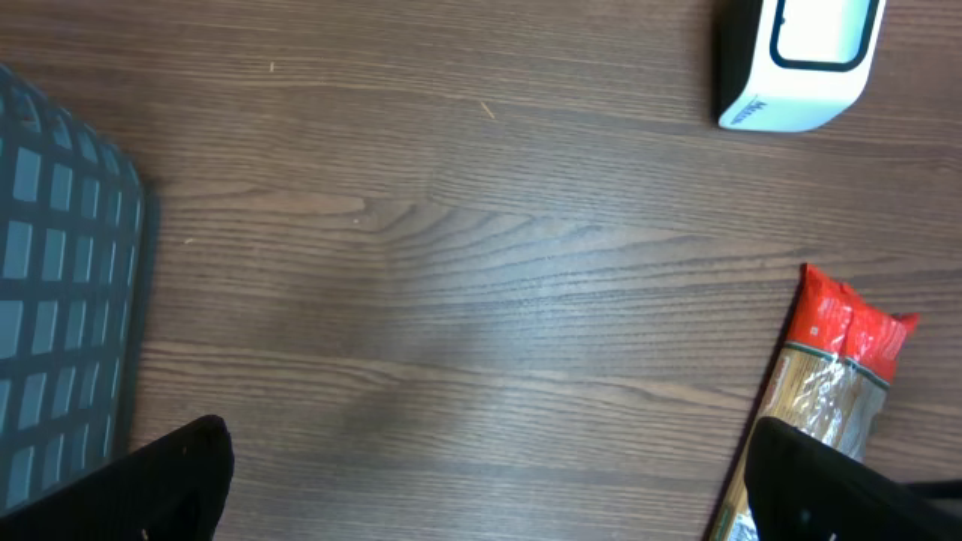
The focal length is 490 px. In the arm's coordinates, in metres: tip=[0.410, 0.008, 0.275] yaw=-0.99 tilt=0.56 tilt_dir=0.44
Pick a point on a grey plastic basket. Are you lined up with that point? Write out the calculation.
Grey plastic basket: pixel (71, 190)
Going straight down, the gripper lands at: (449, 352)
Offset right in the picture ≈ -0.212 m
Offset up in the picture ≈ 0.095 m
Picture right, in the arm's axes = (cos(yaw), sin(yaw)) = (cos(-0.99), sin(-0.99)) = (0.549, -0.836)
Picture up, in the arm's axes = (-sin(yaw), cos(yaw)) = (0.836, 0.549)
Move = offset right × picture right + offset up × picture up = -0.212 × (0.549, -0.836) + 0.095 × (0.836, 0.549) = (-0.037, 0.229) m
Target = tip + move = (0.410, 0.008) + (-0.037, 0.229) = (0.373, 0.237) m
Distance to move = √((-0.037)² + 0.229²) = 0.232 m
Lined up (within 0.02 m)? 0.232 ≥ 0.02, so no
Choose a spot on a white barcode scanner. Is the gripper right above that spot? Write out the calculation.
White barcode scanner: pixel (797, 44)
Going straight down, the gripper lands at: (449, 352)
Offset right in the picture ≈ 0.242 m
Offset up in the picture ≈ 0.224 m
Picture right, in the arm's axes = (cos(yaw), sin(yaw)) = (cos(-0.99), sin(-0.99)) = (0.549, -0.836)
Picture up, in the arm's axes = (-sin(yaw), cos(yaw)) = (0.836, 0.549)
Move = offset right × picture right + offset up × picture up = 0.242 × (0.549, -0.836) + 0.224 × (0.836, 0.549) = (0.320, -0.079) m
Target = tip + move = (0.410, 0.008) + (0.320, -0.079) = (0.730, -0.071) m
Distance to move = √(0.320² + (-0.079)²) = 0.330 m
Lined up (within 0.02 m)? 0.330 ≥ 0.02, so no
